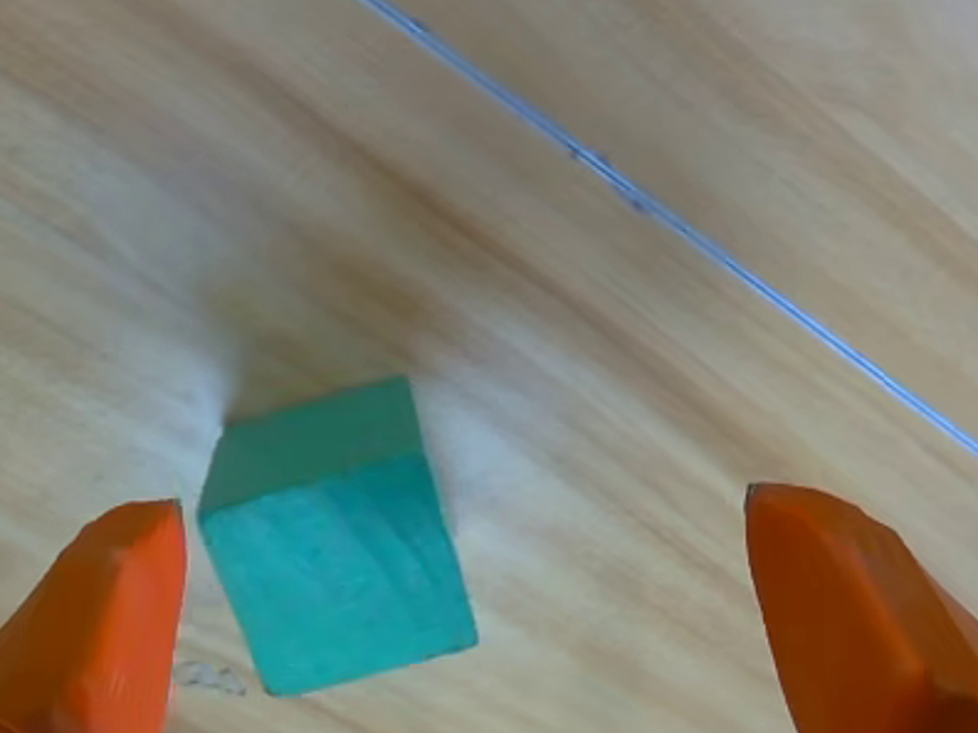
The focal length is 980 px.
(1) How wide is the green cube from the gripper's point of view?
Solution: From the image, the width of the green cube is estimated at 4.0 centimetres.
